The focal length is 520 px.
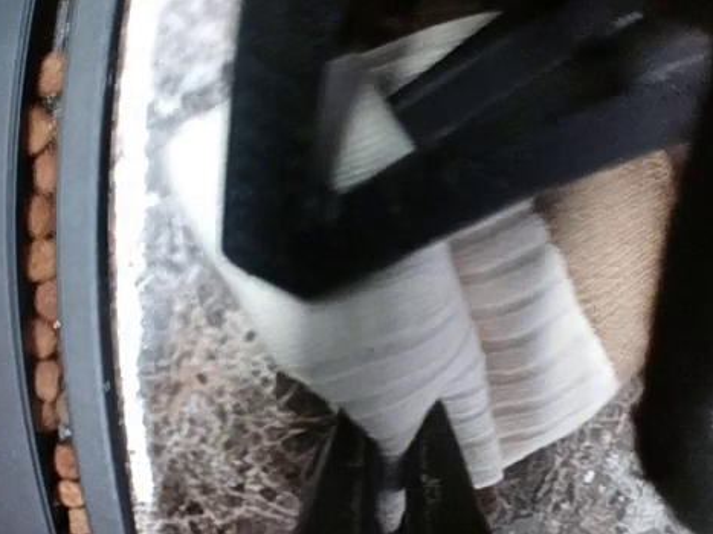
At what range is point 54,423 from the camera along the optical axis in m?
0.094

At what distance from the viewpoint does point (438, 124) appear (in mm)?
75

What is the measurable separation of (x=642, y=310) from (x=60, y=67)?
13.4 centimetres

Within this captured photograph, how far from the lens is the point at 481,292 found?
0.274ft

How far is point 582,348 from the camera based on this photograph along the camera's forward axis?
10.1cm

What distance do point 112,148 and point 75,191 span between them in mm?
10

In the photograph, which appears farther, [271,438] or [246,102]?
[271,438]

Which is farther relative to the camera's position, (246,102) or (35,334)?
(35,334)

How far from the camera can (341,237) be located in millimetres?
62

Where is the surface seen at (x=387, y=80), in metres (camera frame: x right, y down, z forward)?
(0.005, -0.031, 0.084)

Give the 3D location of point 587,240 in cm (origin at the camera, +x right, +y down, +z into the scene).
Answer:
(4.8, -0.5, 10.1)

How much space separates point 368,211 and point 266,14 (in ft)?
0.082

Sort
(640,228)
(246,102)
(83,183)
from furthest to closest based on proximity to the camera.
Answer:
1. (640,228)
2. (83,183)
3. (246,102)

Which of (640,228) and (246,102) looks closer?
(246,102)

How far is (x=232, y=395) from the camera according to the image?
95 millimetres

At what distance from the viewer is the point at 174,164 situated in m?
0.087

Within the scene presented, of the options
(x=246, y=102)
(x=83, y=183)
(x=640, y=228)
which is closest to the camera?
(x=246, y=102)

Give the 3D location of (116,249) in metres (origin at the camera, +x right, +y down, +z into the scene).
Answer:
(-0.043, -0.003, 0.087)

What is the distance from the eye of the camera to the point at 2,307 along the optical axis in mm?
84

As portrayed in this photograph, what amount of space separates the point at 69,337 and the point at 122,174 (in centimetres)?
3.2

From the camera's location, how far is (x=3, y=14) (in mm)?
76

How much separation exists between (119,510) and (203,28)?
3.80 inches

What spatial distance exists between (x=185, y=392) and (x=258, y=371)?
0.015m
